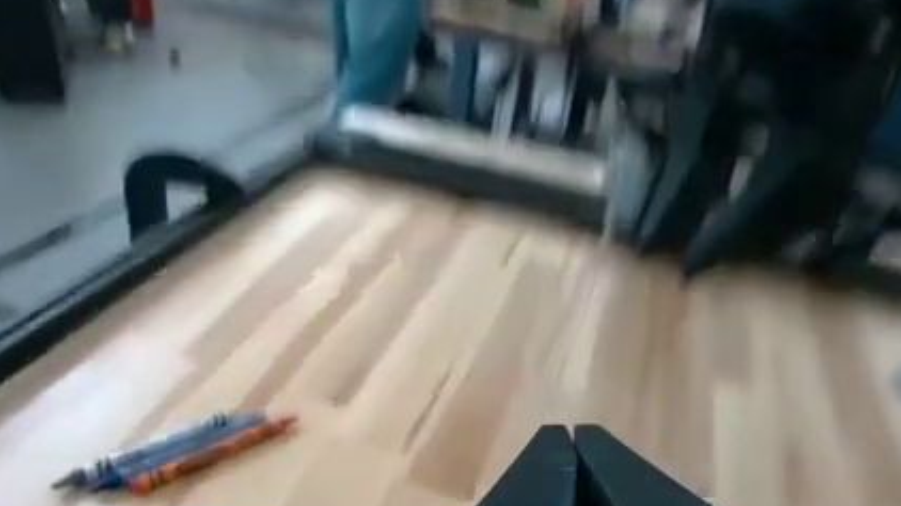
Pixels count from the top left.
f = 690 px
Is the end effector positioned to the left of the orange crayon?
Nope.
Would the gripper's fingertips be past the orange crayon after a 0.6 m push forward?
Yep.
